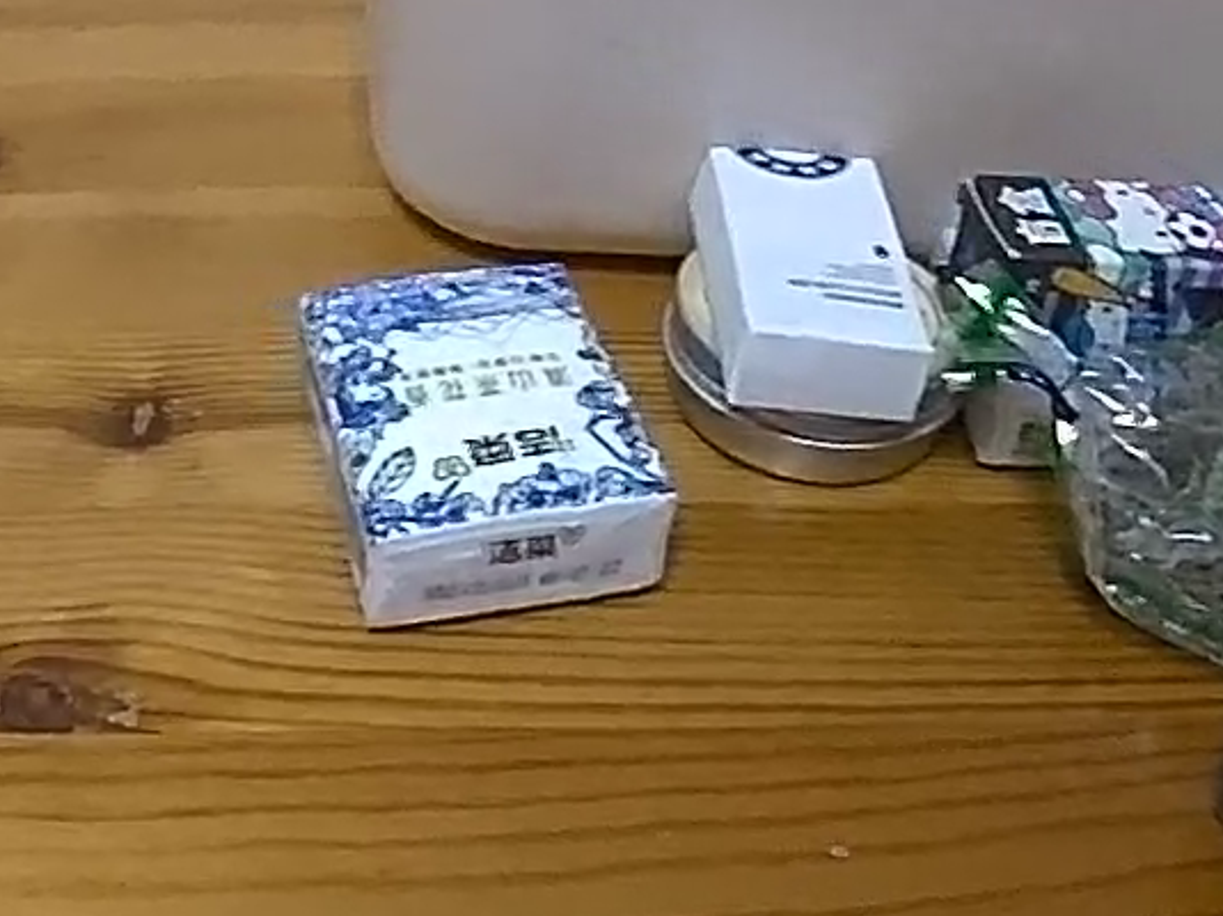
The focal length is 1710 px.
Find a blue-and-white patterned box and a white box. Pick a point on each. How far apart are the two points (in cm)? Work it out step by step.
Blue-and-white patterned box: pixel (479, 429), depth ≈ 26.0 cm
White box: pixel (823, 324), depth ≈ 25.9 cm
Offset in the image plane ≈ 5.6 cm
Depth offset = 26.0 − 25.9 = 0.1 cm
Straight-line distance = √(offset in the image plane² + depth offset²) = √(5.6² + 0.1²) = 5.6 cm
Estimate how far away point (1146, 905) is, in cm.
23.1
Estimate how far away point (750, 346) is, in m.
0.258
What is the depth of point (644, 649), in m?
0.261
